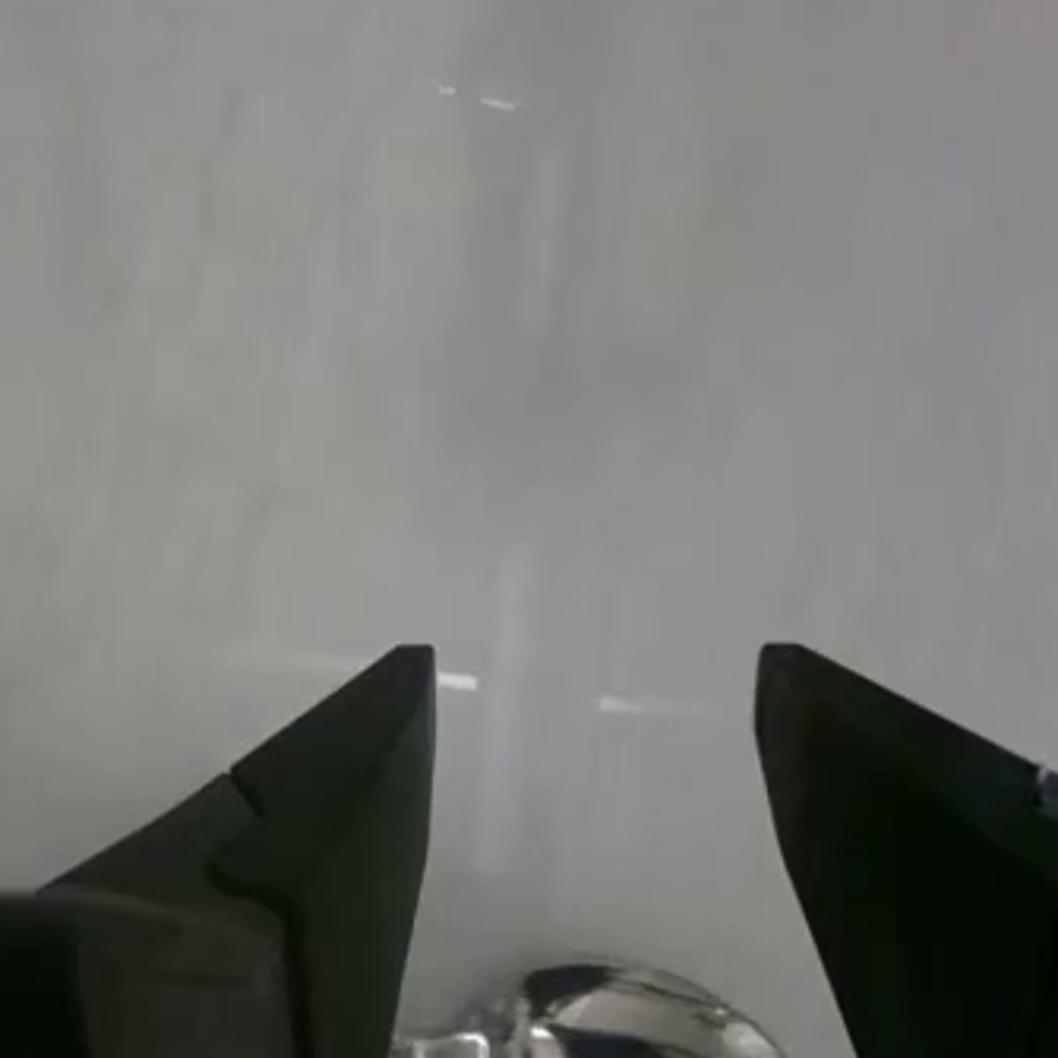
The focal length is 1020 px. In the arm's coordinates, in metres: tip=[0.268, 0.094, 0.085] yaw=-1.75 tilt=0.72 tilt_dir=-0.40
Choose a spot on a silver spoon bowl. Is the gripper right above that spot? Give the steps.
Silver spoon bowl: pixel (585, 1021)
Where the gripper would land: (453, 762)
Offset right in the image ~ 0.023 m
Offset up in the image ~ -0.046 m
Image right, in the arm's axes = (cos(yaw), sin(yaw)) = (cos(-1.75), sin(-1.75)) = (-0.178, -0.984)
Image up, in the arm's axes = (-sin(yaw), cos(yaw)) = (0.984, -0.178)
Move = offset right * image right + offset up * image up = 0.023 * (-0.178, -0.984) + (-0.046) * (0.984, -0.178) = (-0.049, -0.014) m
New position = tip + move = (0.268, 0.094) + (-0.049, -0.014) = (0.219, 0.080) m
Length of the move = sqrt((-0.049)**2 + (-0.014)**2) = 0.051 m
Lined up (within 0.02 m)? 0.051 >= 0.02, so no
